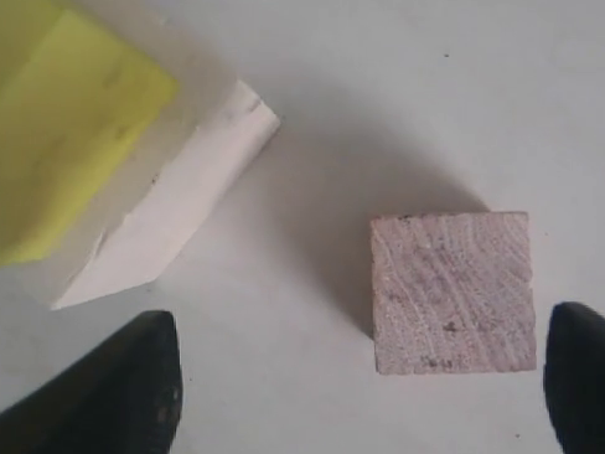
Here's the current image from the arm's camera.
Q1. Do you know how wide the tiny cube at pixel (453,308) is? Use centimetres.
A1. Just about 4.8 centimetres.

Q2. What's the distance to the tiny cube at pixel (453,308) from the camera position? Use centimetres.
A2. It's 18.8 centimetres away.

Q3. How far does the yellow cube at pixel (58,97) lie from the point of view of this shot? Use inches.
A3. 4.7 inches from the camera.

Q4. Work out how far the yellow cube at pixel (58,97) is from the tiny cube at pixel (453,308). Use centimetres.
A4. That's roughly 12.4 centimetres.

